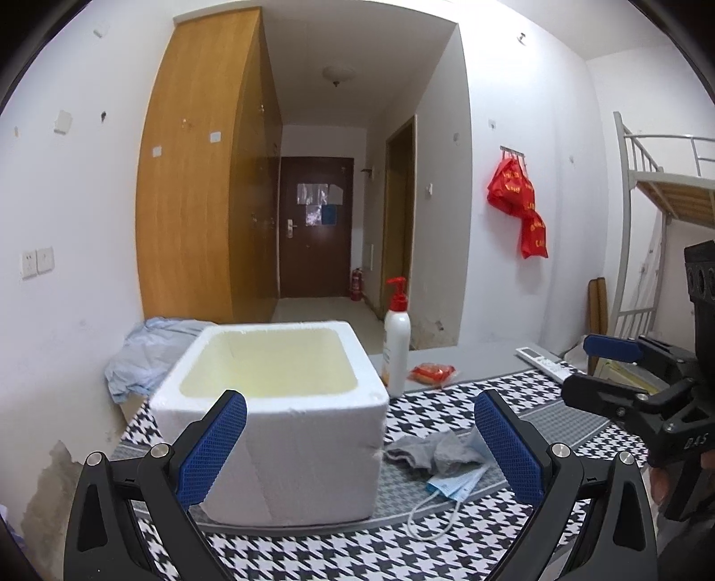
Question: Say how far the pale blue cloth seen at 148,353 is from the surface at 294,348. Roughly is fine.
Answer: about 111 cm

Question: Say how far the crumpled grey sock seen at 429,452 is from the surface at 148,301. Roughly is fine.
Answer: about 160 cm

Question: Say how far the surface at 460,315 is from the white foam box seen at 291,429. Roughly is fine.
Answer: about 150 cm

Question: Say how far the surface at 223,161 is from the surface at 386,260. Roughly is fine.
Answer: about 207 cm

